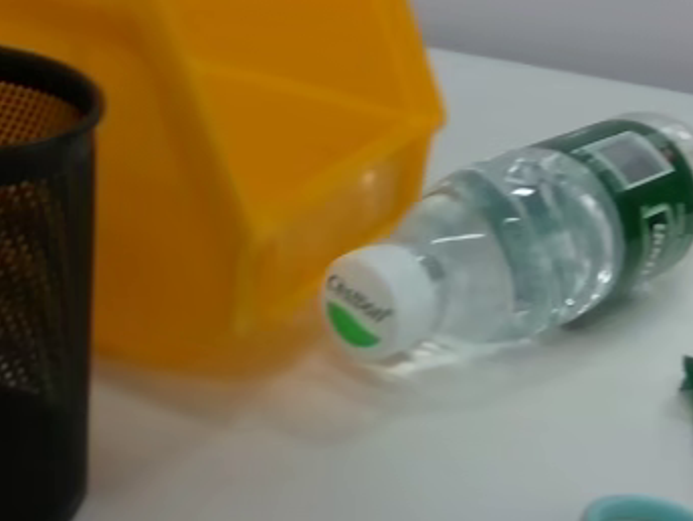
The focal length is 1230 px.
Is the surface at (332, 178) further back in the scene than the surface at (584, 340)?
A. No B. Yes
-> A.
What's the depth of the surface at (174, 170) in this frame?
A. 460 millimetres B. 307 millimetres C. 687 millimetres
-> B.
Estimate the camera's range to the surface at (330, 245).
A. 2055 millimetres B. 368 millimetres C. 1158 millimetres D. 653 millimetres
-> B.
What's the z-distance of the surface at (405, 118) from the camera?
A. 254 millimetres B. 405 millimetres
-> B.
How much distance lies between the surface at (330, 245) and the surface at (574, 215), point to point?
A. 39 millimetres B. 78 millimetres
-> B.
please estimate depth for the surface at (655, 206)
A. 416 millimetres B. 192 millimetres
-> A.
